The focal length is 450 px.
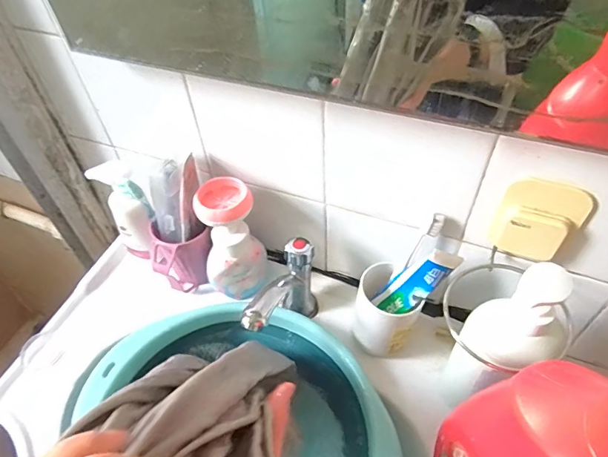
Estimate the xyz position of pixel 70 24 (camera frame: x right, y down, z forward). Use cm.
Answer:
(-22.3, -19.4, 42.6)

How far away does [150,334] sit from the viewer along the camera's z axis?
52.1 cm

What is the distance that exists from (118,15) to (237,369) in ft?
1.05

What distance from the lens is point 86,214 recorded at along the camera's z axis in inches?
28.42

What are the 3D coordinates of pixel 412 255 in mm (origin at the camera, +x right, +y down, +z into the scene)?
(120, 30, 493)

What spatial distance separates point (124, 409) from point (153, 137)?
0.47m

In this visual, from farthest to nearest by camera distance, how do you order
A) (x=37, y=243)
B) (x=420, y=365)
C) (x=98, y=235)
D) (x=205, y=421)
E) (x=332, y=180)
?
1. (x=37, y=243)
2. (x=98, y=235)
3. (x=420, y=365)
4. (x=332, y=180)
5. (x=205, y=421)

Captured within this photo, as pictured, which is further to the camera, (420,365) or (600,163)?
(420,365)

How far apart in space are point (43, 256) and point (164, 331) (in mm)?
1091

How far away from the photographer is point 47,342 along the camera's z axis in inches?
22.37

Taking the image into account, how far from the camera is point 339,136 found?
1.456 feet

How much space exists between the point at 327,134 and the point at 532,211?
20.2cm

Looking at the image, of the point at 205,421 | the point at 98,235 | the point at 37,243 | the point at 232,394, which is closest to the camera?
the point at 205,421

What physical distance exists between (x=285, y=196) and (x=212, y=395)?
0.29m

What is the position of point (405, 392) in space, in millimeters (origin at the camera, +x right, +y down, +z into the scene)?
(121, 193, 529)

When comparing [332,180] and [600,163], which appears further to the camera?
[332,180]

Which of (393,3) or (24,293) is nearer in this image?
(393,3)

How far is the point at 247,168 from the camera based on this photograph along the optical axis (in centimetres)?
52.9

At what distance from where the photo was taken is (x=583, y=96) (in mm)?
448

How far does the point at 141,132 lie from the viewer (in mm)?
633

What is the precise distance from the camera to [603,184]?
362 millimetres

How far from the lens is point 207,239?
56.2 cm

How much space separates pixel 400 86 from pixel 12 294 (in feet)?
4.42
